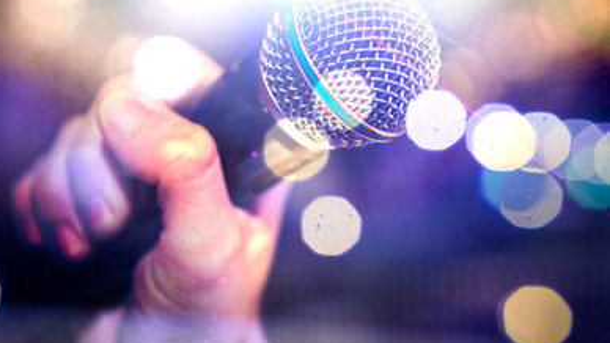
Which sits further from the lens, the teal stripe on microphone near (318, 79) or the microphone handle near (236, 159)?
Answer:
The microphone handle
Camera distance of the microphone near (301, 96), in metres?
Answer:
0.147 m
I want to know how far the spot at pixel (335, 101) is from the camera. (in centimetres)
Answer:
14.0 cm
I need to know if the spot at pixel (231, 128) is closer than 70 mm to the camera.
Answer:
No
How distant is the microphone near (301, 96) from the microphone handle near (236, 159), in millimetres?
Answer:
38 mm
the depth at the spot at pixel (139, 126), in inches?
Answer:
7.6 in
